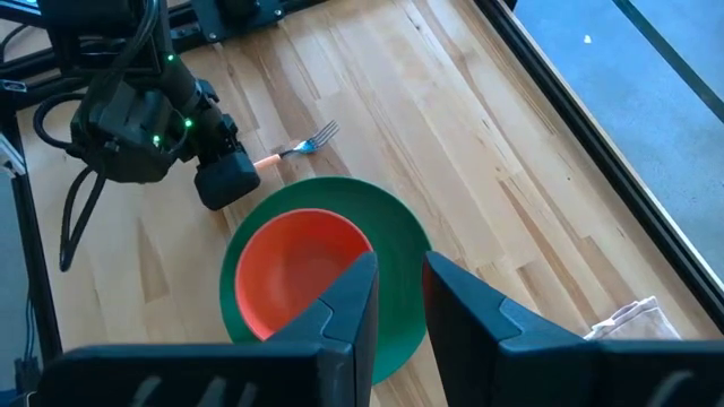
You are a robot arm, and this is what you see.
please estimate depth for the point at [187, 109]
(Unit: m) 0.355 metres
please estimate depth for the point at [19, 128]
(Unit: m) 0.537 metres
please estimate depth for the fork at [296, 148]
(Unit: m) 0.523 metres
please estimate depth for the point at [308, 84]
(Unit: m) 0.563 metres
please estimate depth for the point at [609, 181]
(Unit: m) 0.510 metres
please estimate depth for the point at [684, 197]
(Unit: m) 1.434 metres
